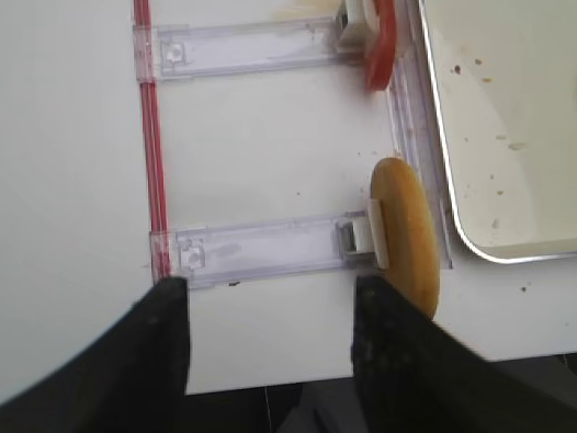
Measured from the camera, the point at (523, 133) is 0.365 m away.
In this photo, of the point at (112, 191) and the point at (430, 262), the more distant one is the point at (112, 191).
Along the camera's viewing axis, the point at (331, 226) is 0.351 m out.
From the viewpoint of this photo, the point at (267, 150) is 0.354 m away.
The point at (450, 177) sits 0.345 m from the camera.
